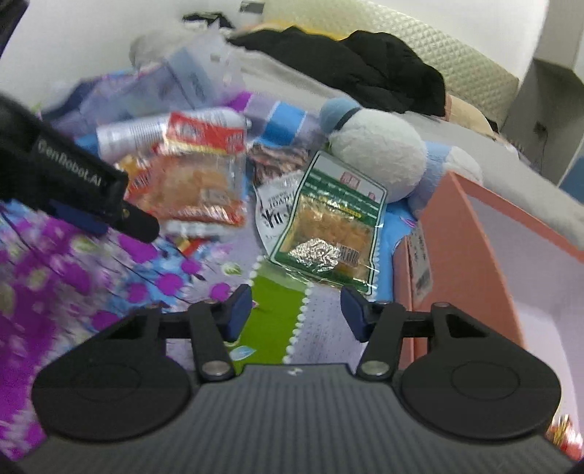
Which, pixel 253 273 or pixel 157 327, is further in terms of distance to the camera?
pixel 253 273

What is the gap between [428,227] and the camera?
0.730 ft

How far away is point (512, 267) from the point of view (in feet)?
0.834

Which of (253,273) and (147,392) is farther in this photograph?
(253,273)

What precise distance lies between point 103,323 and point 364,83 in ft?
2.232

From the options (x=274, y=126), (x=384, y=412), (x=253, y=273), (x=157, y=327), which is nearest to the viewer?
(x=384, y=412)

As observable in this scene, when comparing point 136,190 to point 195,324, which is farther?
point 136,190

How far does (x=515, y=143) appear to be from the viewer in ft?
4.853

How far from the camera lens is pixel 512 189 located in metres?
0.452

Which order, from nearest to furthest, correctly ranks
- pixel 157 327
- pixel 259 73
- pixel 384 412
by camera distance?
pixel 384 412, pixel 157 327, pixel 259 73

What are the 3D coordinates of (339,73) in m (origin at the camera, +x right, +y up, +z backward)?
(0.101, 0.362, -0.564)

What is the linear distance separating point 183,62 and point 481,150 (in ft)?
2.260

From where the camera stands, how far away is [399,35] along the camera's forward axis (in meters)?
1.308

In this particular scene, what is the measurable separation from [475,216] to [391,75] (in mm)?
694

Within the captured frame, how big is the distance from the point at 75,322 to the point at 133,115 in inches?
10.57

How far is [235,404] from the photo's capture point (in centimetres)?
4.4

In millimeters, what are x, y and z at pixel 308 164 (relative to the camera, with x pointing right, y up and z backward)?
(13, 68, -297)

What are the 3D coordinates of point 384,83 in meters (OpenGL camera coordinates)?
(0.242, 0.397, -0.649)

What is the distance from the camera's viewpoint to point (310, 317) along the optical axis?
0.679 ft

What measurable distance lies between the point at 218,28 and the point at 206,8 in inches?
70.48

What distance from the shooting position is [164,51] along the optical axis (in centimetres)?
57.8

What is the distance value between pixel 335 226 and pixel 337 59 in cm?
50.4

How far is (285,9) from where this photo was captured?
52.63 inches
